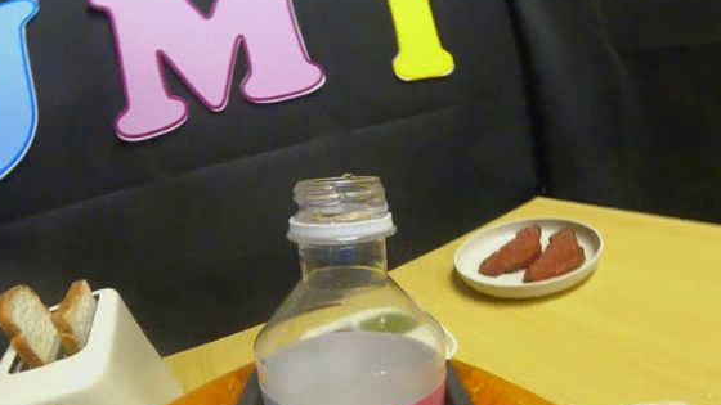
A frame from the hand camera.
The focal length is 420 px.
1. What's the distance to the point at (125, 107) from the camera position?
53.3 centimeters.
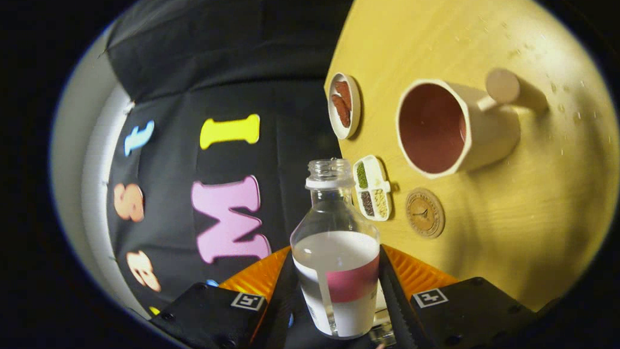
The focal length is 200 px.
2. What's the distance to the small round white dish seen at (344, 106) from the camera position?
59.6 centimeters.
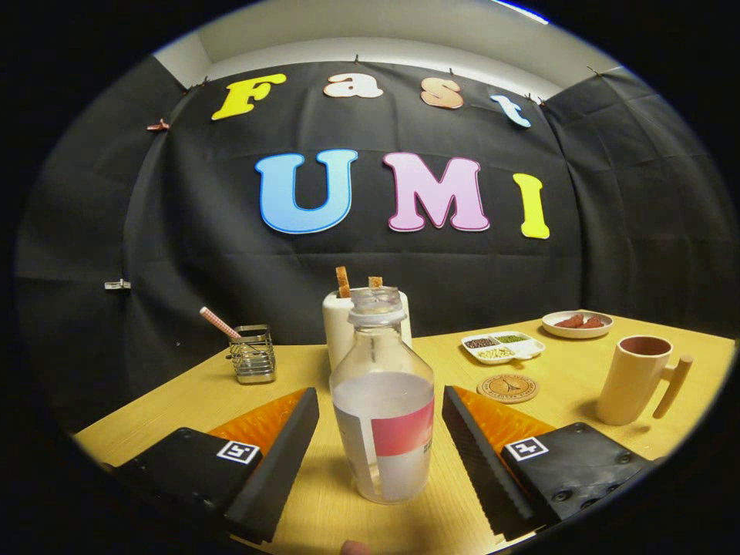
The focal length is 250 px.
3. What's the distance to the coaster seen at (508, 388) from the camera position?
29.0 centimeters.
